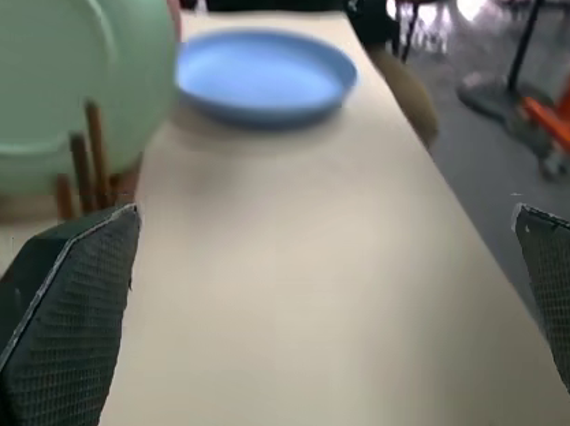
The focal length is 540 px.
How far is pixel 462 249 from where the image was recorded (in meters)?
0.364

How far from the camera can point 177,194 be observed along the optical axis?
0.384m

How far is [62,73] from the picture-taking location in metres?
0.302

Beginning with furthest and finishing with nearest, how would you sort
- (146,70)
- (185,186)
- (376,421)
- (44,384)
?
(185,186), (146,70), (376,421), (44,384)

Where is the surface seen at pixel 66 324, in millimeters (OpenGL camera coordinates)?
(-29, -15, -71)

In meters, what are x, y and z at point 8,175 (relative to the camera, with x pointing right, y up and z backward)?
(-0.166, 0.023, -0.319)

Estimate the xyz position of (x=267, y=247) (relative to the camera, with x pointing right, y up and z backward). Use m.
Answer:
(-0.012, -0.022, -0.347)

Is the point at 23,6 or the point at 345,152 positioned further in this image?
the point at 345,152

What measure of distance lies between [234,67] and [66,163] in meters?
0.284

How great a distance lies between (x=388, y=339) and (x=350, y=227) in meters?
0.096

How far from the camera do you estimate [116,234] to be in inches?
3.52

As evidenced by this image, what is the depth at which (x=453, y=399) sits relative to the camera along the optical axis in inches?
10.56

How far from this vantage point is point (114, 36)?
30.1cm

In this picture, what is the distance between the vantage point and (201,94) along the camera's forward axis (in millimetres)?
463

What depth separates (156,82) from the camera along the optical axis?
0.323m

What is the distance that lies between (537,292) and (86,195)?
0.274m

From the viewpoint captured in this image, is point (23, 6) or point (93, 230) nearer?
point (93, 230)

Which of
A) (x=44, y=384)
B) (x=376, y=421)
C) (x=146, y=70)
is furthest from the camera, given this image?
(x=146, y=70)

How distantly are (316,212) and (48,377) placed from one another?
32.1 centimetres

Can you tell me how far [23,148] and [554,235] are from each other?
0.301 meters

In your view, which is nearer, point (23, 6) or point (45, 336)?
point (45, 336)

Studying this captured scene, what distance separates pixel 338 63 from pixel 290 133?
0.150 m

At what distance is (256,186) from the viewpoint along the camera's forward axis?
1.315 feet
